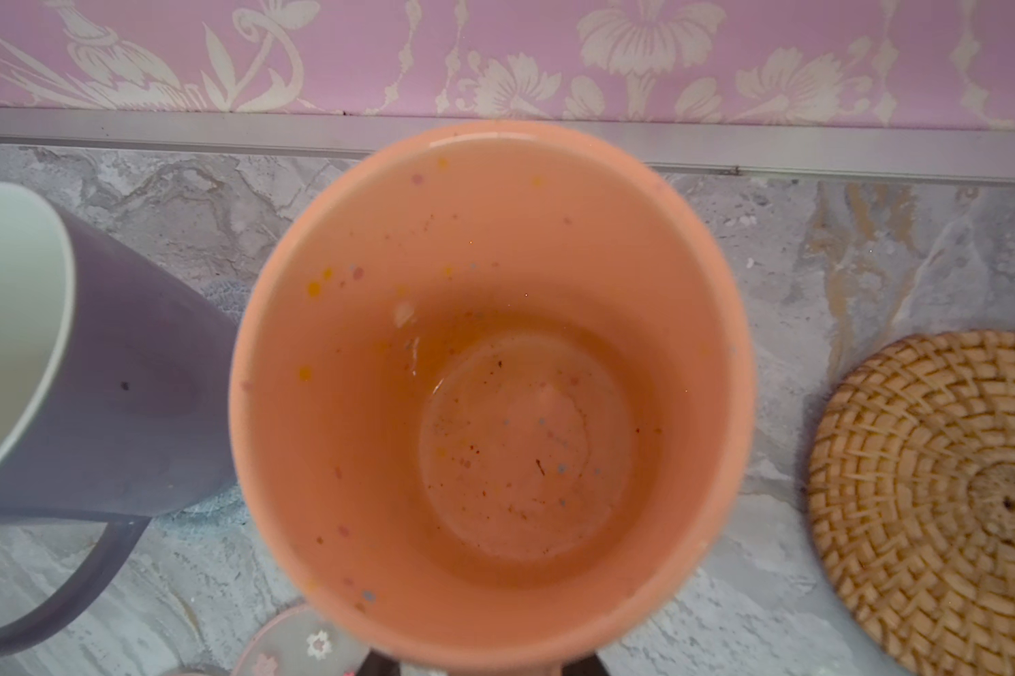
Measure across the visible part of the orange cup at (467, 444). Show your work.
Physical size ≈ 8.5 cm
Opposite edges: (243, 318), (691, 571)
Size in the image = √((691 − 243)² + (571 − 318)²) = 515 px
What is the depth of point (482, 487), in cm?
16.5
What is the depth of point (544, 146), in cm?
8.5
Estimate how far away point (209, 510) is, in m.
0.197
